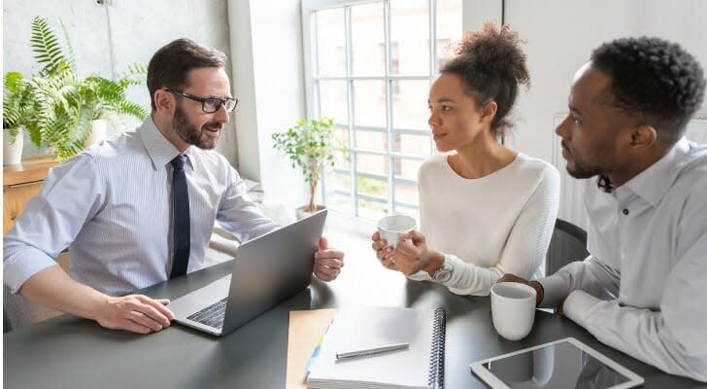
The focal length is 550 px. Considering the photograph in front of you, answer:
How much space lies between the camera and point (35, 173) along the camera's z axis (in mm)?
2268

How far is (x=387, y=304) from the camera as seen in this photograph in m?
1.26

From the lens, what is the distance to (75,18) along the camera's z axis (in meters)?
2.70

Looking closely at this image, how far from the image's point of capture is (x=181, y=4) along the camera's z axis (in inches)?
121

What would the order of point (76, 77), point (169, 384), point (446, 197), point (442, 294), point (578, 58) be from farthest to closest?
point (76, 77)
point (578, 58)
point (446, 197)
point (442, 294)
point (169, 384)

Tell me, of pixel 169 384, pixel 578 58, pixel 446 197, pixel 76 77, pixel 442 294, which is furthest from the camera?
pixel 76 77

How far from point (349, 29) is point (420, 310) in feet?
7.49

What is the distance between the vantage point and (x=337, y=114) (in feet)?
11.1

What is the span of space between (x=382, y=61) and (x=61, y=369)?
238 cm

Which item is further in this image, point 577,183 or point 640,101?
point 577,183

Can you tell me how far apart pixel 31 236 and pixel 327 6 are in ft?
7.38

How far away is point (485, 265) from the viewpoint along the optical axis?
155 centimetres

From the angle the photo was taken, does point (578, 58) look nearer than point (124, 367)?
No

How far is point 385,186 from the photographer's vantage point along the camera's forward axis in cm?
320

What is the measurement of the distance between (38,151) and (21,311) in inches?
53.3

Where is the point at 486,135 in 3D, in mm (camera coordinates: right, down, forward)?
(399, -177, 1647)

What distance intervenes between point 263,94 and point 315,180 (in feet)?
1.99

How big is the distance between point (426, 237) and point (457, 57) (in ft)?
1.81

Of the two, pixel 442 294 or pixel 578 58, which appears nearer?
pixel 442 294

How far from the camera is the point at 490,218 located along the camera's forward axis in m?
1.55

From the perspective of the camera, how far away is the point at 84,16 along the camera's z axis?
107 inches

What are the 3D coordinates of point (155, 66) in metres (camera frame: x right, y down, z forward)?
(-0.62, -0.40, 1.72)

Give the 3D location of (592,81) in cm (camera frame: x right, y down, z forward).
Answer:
(47, -22, 107)
